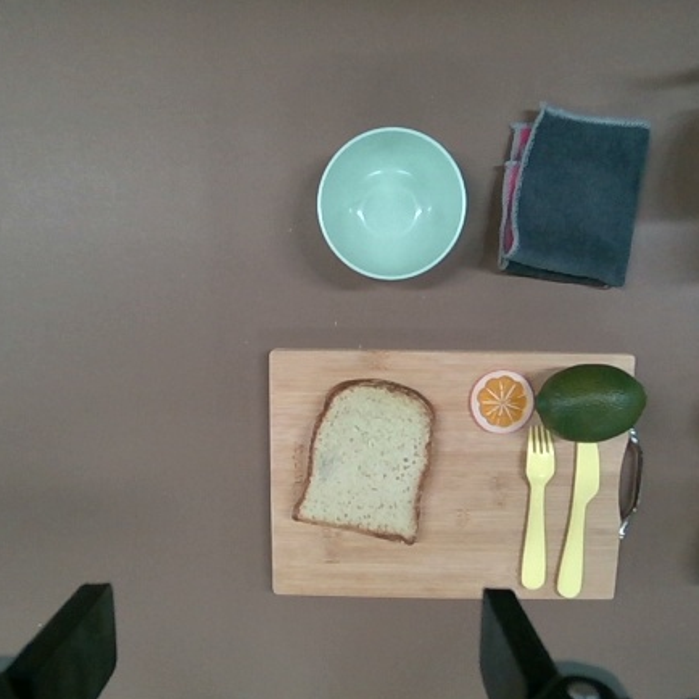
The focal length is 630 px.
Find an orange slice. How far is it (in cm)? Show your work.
Pixel: (500, 397)
Endpoints: (502, 371), (502, 432)
Size in pixels = 432 - 371 = 61 px
Real size ≈ 5.6 cm
Distance from the camera = focal length * real size / size in pixels = 630 * 5.6 / 61 = 57.8 cm
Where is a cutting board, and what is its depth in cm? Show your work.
Pixel: (464, 551)
Endpoints: (448, 596), (451, 351)
Size in pixels = sqrt((451 - 448)^2 + (596 - 351)^2) = 245 px
Real size ≈ 24.1 cm
Distance from the camera = focal length * real size / size in pixels = 630 * 24.1 / 245 = 62.0 cm
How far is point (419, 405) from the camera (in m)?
0.57
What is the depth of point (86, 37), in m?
0.55
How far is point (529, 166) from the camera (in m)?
0.53
